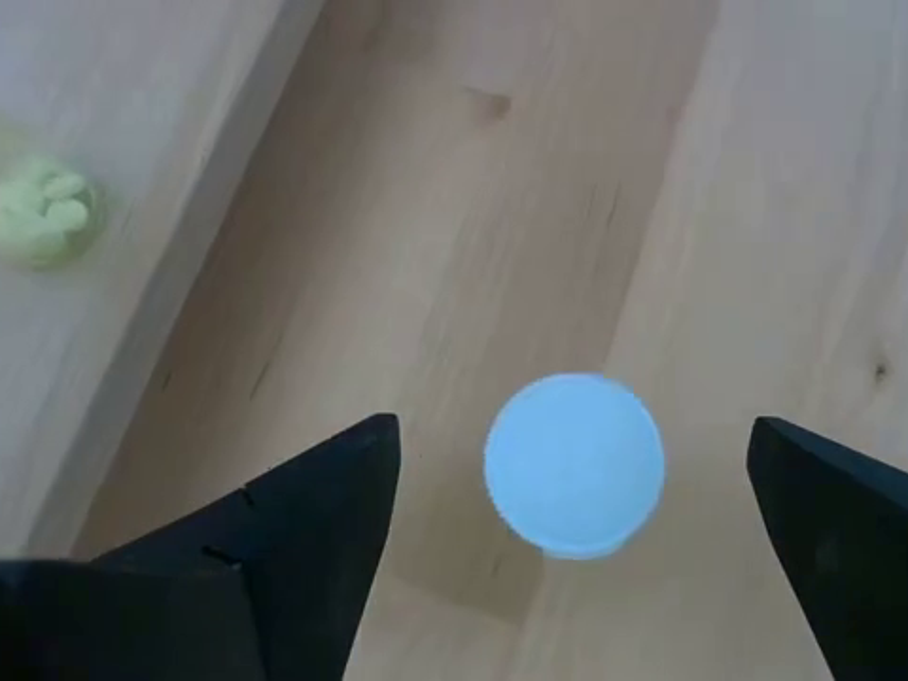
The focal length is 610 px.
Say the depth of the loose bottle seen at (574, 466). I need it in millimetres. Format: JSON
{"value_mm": 91}

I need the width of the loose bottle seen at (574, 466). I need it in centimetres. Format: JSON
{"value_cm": 2.7}

